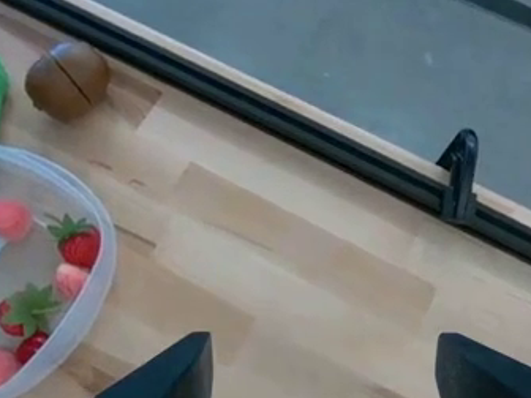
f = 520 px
> If I poke the brown kiwi-like ball on its left side, will it slide toward the centre of the photo?
Yes
> Sliding the brown kiwi-like ball straight sideways out of the frame, which way is the shorter trip, left or right?
Left
